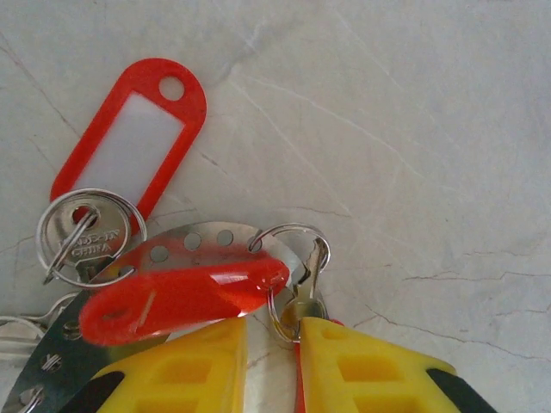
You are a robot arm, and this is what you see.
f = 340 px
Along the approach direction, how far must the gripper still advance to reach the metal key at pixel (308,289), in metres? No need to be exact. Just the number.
0.01

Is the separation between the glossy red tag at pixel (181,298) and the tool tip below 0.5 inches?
nope

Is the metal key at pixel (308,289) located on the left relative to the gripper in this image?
nope

